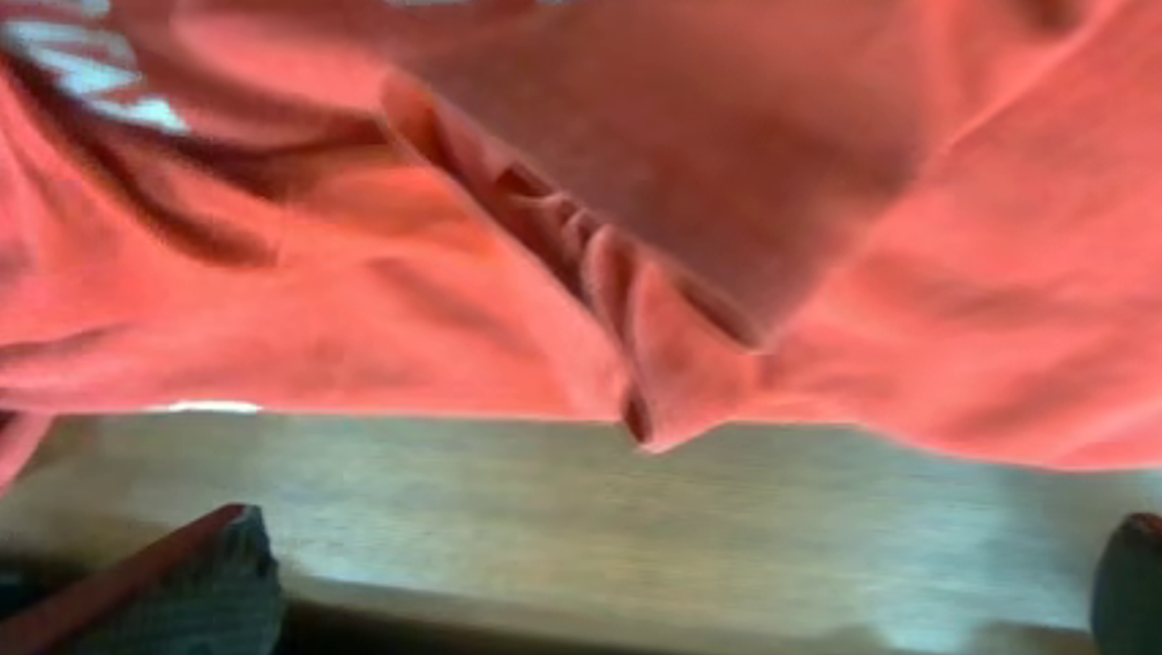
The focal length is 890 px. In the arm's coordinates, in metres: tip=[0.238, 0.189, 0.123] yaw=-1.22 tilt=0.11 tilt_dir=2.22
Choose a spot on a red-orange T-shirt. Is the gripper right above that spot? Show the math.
Red-orange T-shirt: at (666, 88)
Where the gripper would land: (730, 245)
Error right in the picture ≈ -0.013 m
Error up in the picture ≈ 0.024 m
Picture right, in the arm's axes = (cos(yaw), sin(yaw)) = (cos(-1.22), sin(-1.22)) = (0.344, -0.939)
Picture up, in the arm's axes = (-sin(yaw), cos(yaw)) = (0.939, 0.344)
Move = error right × picture right + error up × picture up = -0.013 × (0.344, -0.939) + 0.024 × (0.939, 0.344) = (0.018, 0.020) m
Goal = tip + move = (0.238, 0.189) + (0.018, 0.020) = (0.256, 0.209) m
Length of the move = √(0.018² + 0.020²) = 0.027 m
Lined up (within 0.02 m)? 0.027 ≥ 0.02, so no
